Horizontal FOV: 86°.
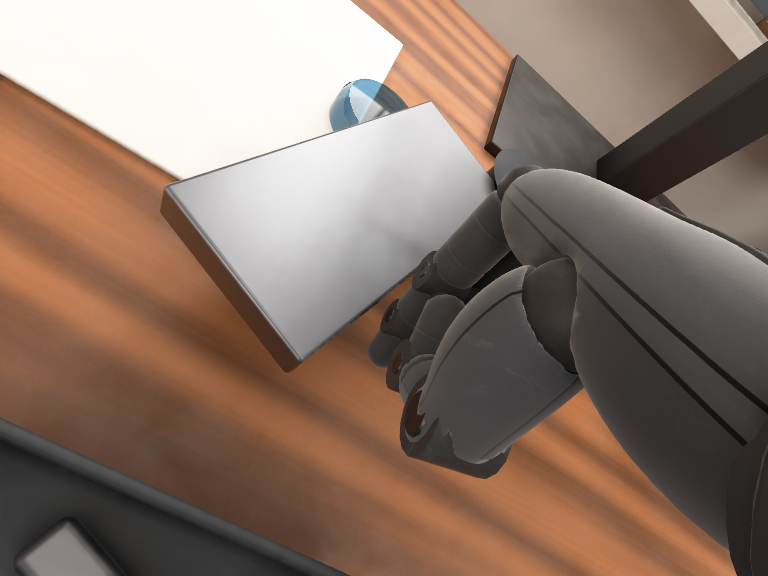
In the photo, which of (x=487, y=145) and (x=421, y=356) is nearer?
(x=421, y=356)

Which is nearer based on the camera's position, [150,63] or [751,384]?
[751,384]

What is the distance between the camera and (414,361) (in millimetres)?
134

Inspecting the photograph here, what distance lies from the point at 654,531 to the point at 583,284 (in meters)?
0.342

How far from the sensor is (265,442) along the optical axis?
0.193m

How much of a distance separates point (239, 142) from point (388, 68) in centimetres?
18.8

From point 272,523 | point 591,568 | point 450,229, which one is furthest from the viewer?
point 591,568

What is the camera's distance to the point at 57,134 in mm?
200

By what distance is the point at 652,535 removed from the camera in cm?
30.7

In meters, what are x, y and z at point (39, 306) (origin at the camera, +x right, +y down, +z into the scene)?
(-0.142, 0.008, 0.169)

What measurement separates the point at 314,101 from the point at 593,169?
0.371 metres

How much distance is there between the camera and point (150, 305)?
0.191 meters

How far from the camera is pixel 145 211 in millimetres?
208

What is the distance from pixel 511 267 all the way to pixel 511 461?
167 millimetres

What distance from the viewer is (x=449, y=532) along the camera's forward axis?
8.76 inches

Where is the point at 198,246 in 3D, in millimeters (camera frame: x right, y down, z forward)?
(-68, -15, 149)

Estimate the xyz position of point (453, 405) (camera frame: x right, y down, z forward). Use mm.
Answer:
(16, 28, 96)

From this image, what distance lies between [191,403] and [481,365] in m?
0.147

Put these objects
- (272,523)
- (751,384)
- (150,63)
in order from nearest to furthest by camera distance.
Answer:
(751,384) < (272,523) < (150,63)

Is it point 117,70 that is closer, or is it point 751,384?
point 751,384

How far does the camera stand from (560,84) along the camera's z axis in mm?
1505

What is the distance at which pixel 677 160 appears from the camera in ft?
1.432

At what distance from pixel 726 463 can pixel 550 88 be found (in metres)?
0.594
